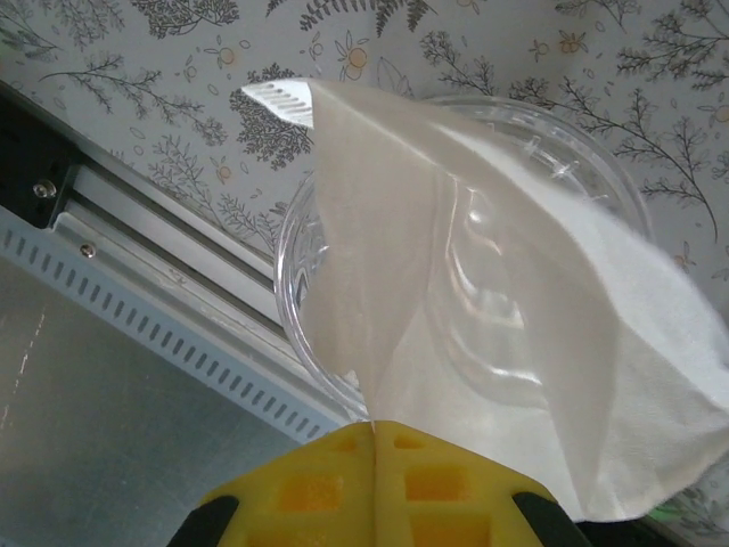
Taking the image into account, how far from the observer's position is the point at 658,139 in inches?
10.14

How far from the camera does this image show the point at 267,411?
0.375m

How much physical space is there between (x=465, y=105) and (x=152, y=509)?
0.470 m

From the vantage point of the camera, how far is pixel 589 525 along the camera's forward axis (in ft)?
1.163

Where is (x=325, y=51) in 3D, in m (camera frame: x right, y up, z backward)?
(-0.025, 0.132, -0.264)

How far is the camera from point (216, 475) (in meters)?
0.411

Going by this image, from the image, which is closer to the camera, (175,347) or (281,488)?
(281,488)

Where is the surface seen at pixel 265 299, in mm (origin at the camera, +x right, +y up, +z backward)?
(-76, -19, -332)

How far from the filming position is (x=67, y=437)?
41.8cm

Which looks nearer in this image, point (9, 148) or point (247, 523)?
point (247, 523)

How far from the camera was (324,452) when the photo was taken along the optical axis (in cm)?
7.6

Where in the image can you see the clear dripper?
(292,245)

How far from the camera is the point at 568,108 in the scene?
25.8 cm

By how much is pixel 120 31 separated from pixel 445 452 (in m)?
0.318

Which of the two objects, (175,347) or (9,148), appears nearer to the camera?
(9,148)

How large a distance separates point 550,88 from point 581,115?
24 mm

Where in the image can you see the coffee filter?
(478, 331)

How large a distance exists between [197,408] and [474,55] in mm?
347

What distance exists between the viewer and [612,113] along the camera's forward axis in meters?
0.256
